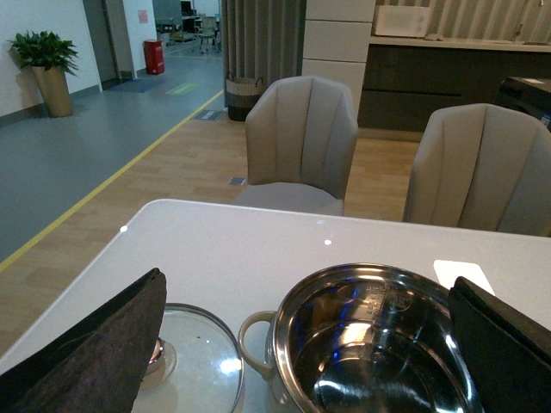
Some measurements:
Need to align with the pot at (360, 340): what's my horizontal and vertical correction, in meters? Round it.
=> Right 0.10 m, then down 0.29 m
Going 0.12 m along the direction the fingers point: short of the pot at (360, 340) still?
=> Yes
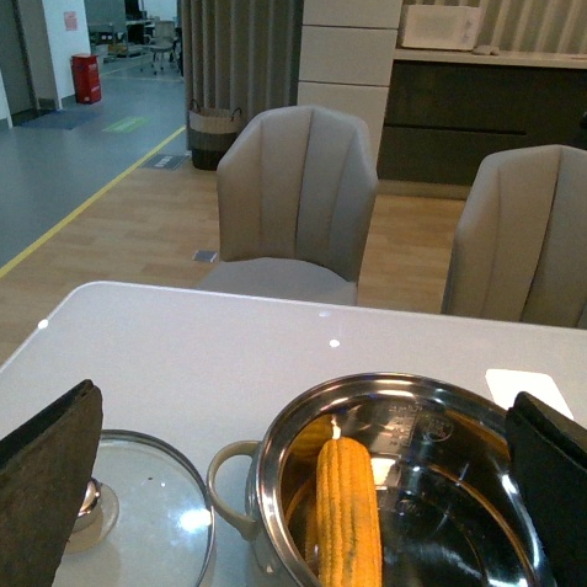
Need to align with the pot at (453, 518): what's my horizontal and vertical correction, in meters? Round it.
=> Right 0.16 m, then down 0.30 m
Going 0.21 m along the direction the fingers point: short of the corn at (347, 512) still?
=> No
